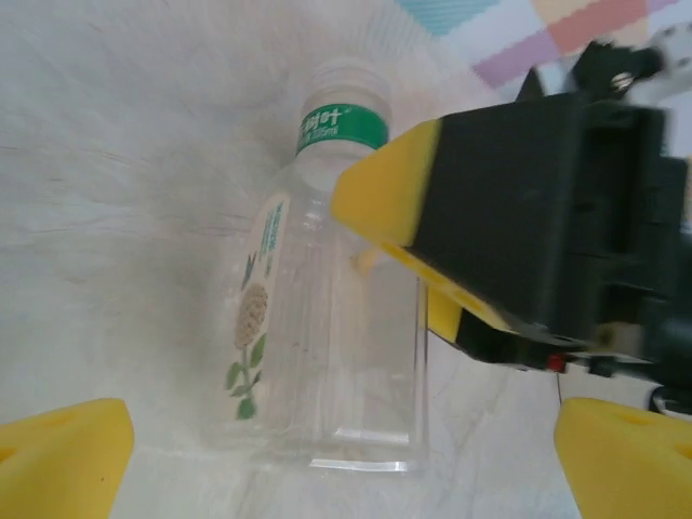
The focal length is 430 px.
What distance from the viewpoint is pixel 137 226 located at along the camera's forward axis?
0.456 ft

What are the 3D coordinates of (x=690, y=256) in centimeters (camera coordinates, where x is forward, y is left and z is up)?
(13.0, -10.8, 0.1)

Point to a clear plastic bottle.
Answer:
(325, 325)

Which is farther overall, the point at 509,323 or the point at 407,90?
the point at 407,90

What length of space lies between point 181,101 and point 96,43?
32 millimetres

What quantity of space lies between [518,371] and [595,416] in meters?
0.342

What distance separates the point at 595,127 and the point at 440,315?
0.412ft

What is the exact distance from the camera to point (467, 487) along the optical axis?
274 mm

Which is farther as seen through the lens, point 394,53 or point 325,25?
point 394,53

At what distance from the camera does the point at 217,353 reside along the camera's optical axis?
6.00 inches

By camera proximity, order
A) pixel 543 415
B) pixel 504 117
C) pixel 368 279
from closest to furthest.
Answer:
pixel 504 117 → pixel 368 279 → pixel 543 415

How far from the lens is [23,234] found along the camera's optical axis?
11.4 centimetres

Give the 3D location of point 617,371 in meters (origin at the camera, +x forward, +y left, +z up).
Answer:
(0.136, -0.090, -0.036)

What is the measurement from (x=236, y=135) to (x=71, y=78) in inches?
2.49

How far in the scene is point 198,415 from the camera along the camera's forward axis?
0.466 ft

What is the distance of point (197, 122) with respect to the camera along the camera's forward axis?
0.546 ft

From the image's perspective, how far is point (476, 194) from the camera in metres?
0.100

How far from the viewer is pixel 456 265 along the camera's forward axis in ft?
0.321
